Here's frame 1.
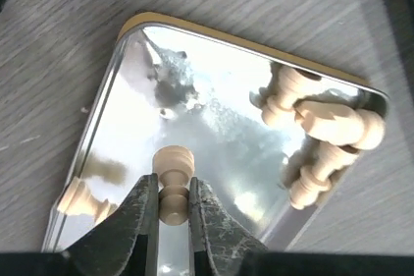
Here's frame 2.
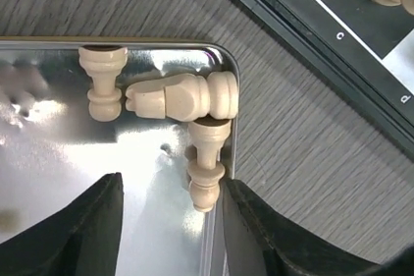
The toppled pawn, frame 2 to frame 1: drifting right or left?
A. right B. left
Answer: A
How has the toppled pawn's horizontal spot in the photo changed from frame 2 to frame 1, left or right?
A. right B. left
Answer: A
